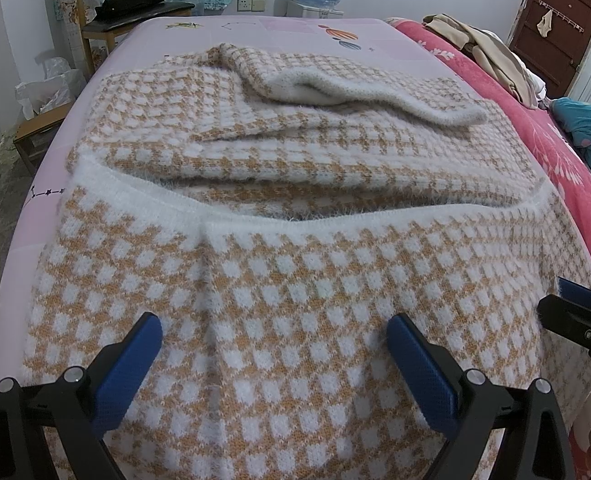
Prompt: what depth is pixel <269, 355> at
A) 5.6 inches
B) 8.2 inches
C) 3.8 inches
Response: C) 3.8 inches

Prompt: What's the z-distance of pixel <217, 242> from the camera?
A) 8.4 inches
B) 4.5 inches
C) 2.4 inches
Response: B) 4.5 inches

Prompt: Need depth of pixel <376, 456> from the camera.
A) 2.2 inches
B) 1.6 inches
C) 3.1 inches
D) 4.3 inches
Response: C) 3.1 inches

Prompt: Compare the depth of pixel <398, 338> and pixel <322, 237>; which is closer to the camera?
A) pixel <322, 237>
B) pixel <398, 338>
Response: B) pixel <398, 338>

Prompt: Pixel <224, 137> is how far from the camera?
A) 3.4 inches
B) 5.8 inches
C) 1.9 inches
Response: B) 5.8 inches

